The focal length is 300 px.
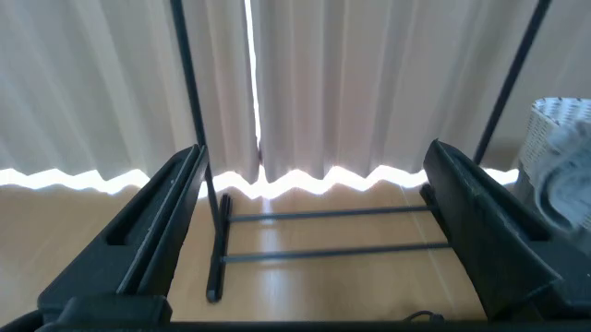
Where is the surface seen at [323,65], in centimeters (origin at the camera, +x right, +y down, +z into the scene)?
(9.6, -29.5, 89.6)

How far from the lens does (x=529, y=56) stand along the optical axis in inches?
34.89

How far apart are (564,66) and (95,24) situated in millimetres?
1401

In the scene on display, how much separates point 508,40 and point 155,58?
1.041 meters

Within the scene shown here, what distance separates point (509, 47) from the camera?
33.94 inches

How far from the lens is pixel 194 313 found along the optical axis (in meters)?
0.784

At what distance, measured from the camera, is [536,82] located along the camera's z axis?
3.063 feet

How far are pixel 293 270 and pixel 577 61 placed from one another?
1055 millimetres

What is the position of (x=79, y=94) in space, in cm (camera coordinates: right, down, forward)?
(-70.5, -23.3, 99.7)

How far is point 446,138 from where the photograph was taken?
1.051 m

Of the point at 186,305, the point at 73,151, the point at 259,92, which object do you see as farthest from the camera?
the point at 73,151

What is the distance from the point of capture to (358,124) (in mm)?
1025

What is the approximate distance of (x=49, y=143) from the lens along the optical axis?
1.121m

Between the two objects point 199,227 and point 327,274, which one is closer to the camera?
point 327,274

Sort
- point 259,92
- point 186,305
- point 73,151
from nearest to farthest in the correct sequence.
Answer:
1. point 186,305
2. point 259,92
3. point 73,151

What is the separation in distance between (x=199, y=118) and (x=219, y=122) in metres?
0.367

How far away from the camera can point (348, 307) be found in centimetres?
78.7

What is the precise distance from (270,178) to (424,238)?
572 mm

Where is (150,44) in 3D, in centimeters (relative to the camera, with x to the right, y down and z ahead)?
(-42.3, -35.9, 89.6)

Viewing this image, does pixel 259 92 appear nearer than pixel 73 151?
Yes

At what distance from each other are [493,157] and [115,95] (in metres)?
1.359

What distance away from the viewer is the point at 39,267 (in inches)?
35.22

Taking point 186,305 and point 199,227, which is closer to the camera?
point 186,305
